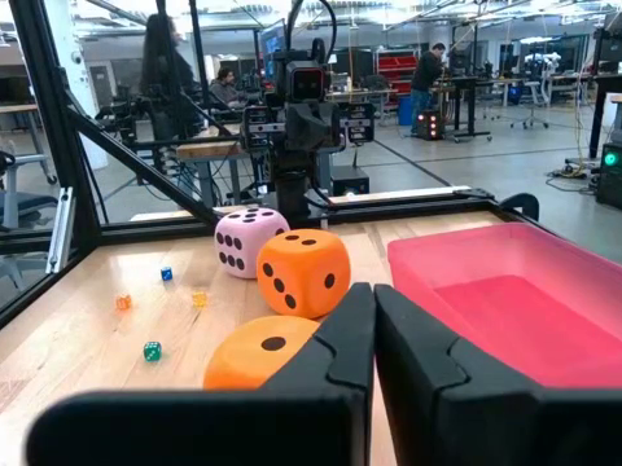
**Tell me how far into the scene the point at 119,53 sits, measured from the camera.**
4.552 meters

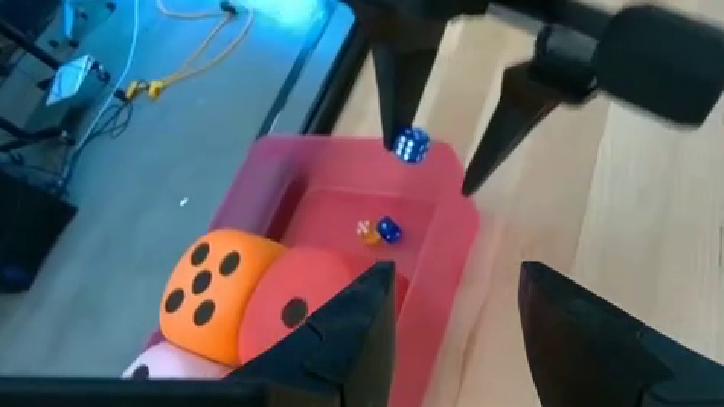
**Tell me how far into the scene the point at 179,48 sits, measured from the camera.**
3.058 meters

